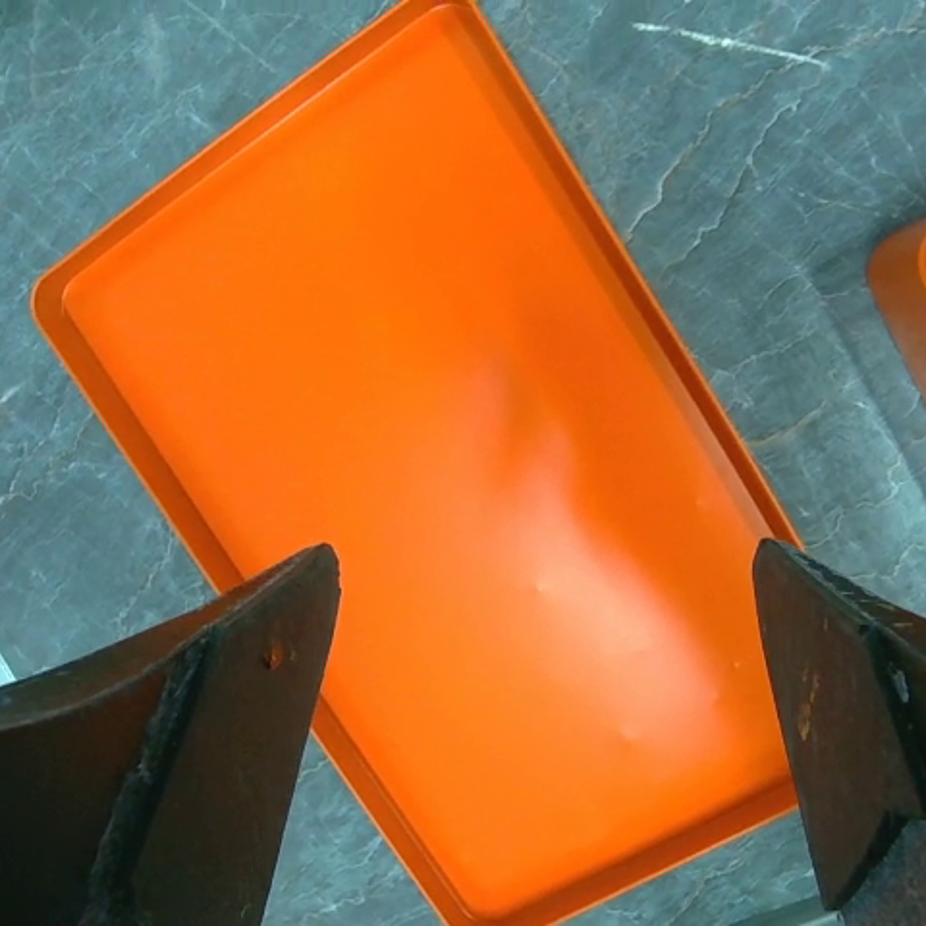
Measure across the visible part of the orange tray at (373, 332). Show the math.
Actual size: about 33.1 cm
Edge pixels: (233, 130), (711, 846)
Apparent size = sqrt((711 - 233)^2 + (846 - 130)^2) = 861 px
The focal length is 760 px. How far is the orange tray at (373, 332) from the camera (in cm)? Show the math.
Distance from the camera = focal length * actual size / apparent size = 760 * 33.1 / 861 = 29.2 cm
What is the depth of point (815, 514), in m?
0.28
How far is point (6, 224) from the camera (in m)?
0.29
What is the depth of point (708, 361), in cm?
27.6
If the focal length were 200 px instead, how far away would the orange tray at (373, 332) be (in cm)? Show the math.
Distance from the camera = focal length * actual size / apparent size = 200 * 33.1 / 861 = 7.7 cm
